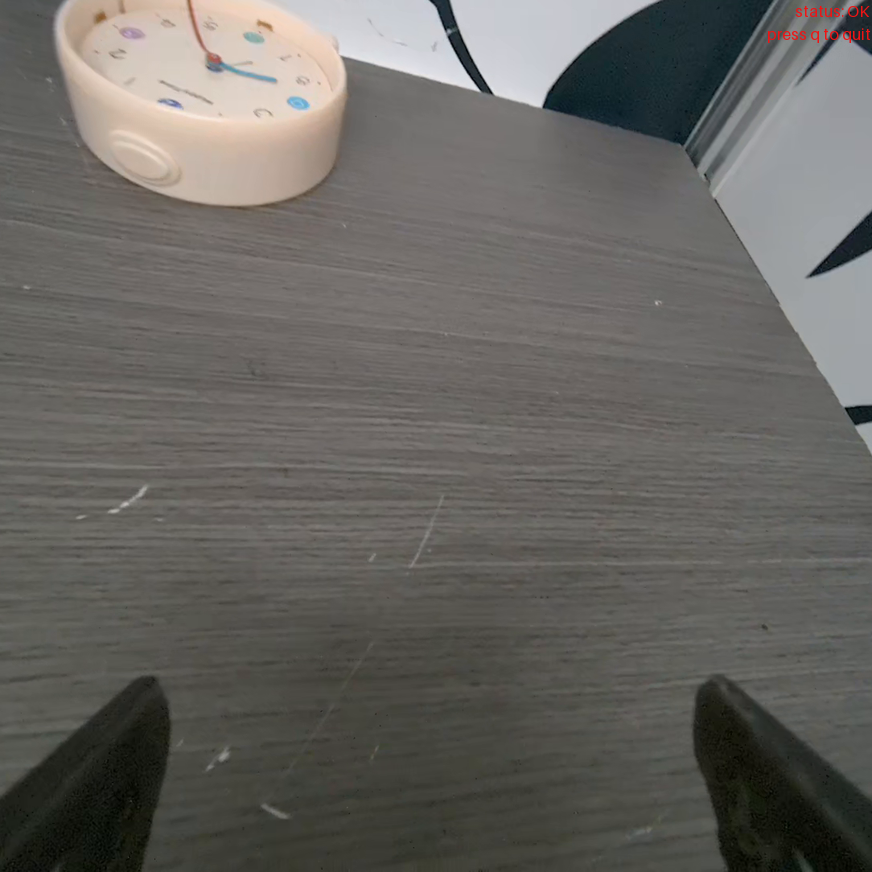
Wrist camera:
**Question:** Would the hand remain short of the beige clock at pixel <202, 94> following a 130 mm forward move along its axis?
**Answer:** yes

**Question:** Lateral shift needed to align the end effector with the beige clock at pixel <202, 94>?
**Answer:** 97 mm left

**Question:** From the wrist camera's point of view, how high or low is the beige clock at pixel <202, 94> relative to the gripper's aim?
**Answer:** 89 mm up

